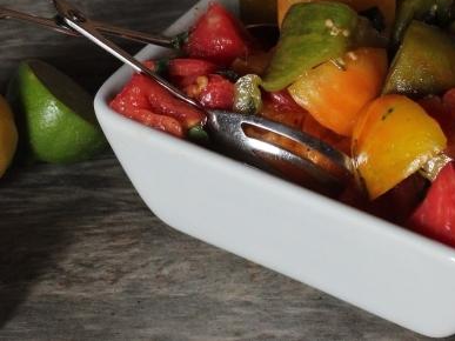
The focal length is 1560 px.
Question: What's the as-the-crow-flies distance from the point at (58,144) to the chopped tomato salad at (396,79) in cm?
Answer: Looks like 15.8 centimetres.

Question: Find the depth of the green tomato chunk at (309,40). (in cm)
Answer: The green tomato chunk at (309,40) sits about 57.4 centimetres away.

Question: Which of the point at (58,144) and the point at (382,140) is the camera farther from?
Answer: The point at (58,144) is the more distant one.

Question: Estimate the camera's range to the chopped tomato salad at (396,79). (in cm)
Answer: That's 57.7 centimetres.

Question: Estimate how far the lime at (53,115) lies from the green tomato chunk at (309,40) in the physical scene. (in cm)
Answer: 13.2 centimetres or so.

